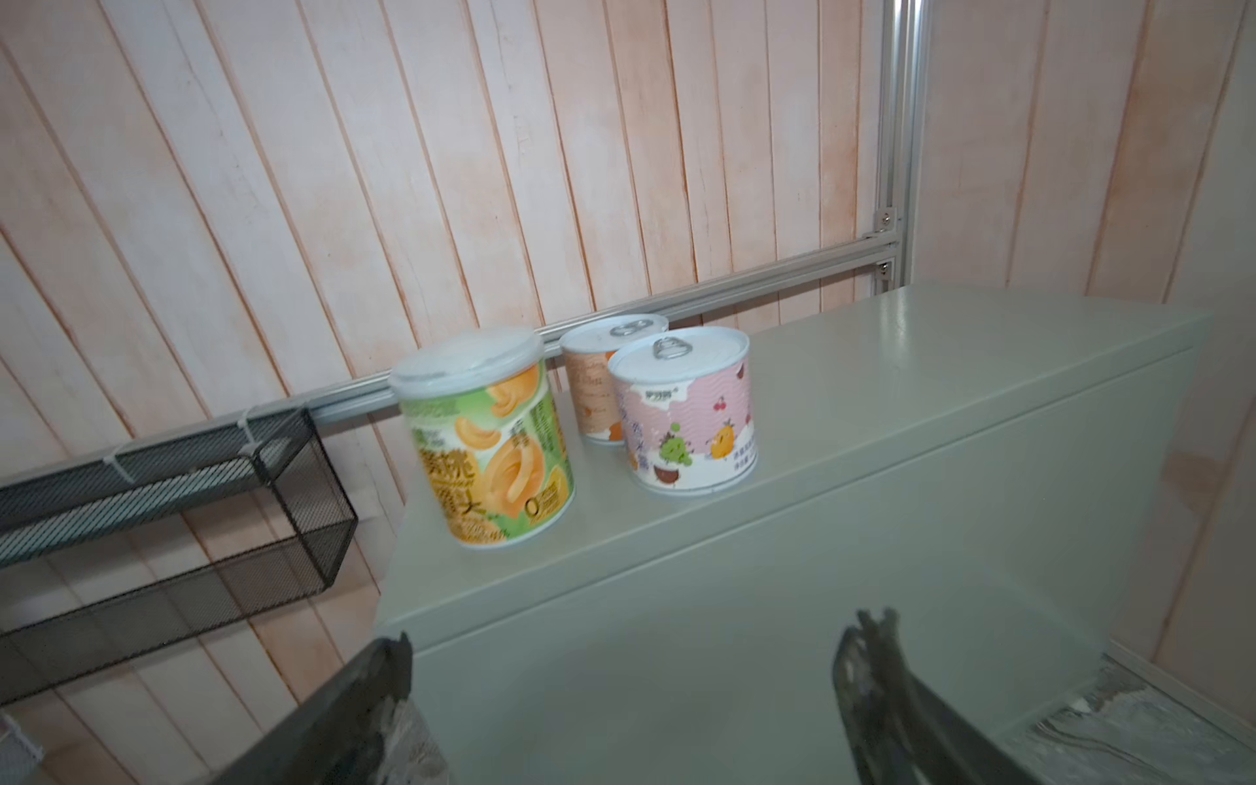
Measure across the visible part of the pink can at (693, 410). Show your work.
Real size: about 6.5 cm
Opposite edges: (621, 416), (751, 406)
Apparent size = sqrt((751 - 621)^2 + (416 - 406)^2) = 130 px
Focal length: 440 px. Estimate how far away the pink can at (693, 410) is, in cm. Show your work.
Distance = focal length * real size / apparent size = 440 * 6.5 / 130 = 22.0 cm
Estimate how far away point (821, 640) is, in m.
0.279
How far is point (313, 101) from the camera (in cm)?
41.3
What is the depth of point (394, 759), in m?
0.500
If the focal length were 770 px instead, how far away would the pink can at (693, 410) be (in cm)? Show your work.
Distance = focal length * real size / apparent size = 770 * 6.5 / 130 = 38.5 cm
